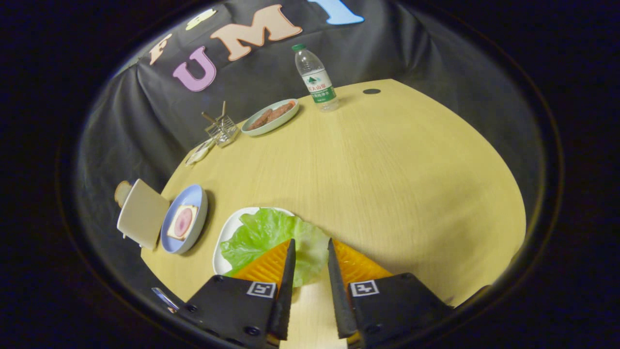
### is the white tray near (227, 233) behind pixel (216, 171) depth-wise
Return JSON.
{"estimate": false}

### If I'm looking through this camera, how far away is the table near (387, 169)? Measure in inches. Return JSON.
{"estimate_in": 8.5}

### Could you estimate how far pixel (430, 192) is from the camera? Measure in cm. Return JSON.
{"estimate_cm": 16.5}

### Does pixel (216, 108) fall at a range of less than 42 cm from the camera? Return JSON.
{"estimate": false}

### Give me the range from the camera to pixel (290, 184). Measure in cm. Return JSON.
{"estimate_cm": 26.8}

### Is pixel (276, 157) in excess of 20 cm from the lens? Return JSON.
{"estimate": true}

